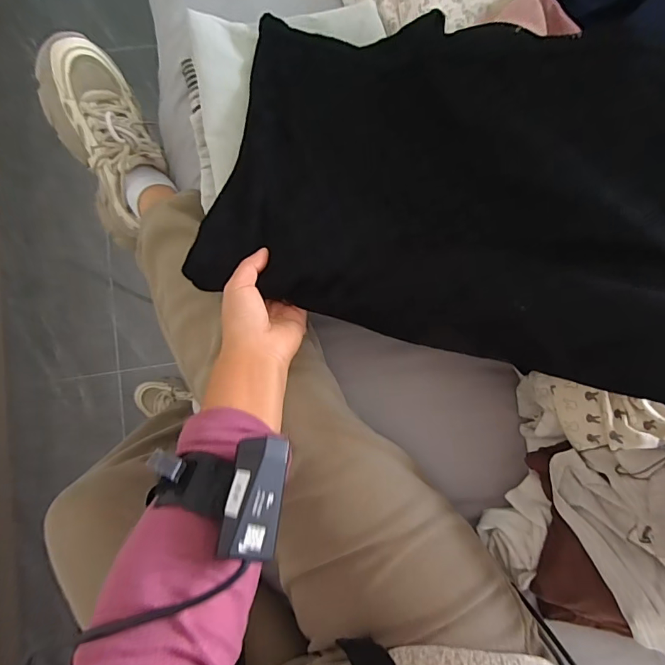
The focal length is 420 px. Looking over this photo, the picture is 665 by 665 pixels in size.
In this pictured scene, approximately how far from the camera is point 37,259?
1.019m

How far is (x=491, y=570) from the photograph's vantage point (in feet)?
1.273

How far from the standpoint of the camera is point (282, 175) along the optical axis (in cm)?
41.8

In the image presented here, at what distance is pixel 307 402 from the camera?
1.254 ft

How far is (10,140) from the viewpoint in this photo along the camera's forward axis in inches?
40.79

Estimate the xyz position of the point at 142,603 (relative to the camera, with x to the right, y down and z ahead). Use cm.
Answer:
(-10.0, 14.5, 22.8)

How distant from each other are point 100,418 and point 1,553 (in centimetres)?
32.6

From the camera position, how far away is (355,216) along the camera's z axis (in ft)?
1.293

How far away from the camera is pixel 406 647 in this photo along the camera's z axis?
336mm

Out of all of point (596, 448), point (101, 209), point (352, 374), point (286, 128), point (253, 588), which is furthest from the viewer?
point (101, 209)

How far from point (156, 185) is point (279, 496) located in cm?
43.4

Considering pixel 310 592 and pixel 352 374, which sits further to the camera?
pixel 352 374

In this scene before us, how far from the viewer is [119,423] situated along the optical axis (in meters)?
0.956

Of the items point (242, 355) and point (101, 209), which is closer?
point (242, 355)

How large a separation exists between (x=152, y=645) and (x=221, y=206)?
0.349m

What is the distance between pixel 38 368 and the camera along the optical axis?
97.6 centimetres

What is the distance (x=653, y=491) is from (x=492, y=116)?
35.6 cm

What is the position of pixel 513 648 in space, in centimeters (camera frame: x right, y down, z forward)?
(16.1, 28.1, 35.3)

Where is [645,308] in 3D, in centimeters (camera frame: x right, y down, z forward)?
(21.3, -1.6, 26.9)

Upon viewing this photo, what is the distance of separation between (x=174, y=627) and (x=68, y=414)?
878 mm

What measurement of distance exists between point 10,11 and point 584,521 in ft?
5.232

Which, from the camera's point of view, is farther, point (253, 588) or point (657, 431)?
point (657, 431)

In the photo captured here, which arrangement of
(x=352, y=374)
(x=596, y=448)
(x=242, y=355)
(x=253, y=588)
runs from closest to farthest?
(x=253, y=588) < (x=242, y=355) < (x=596, y=448) < (x=352, y=374)
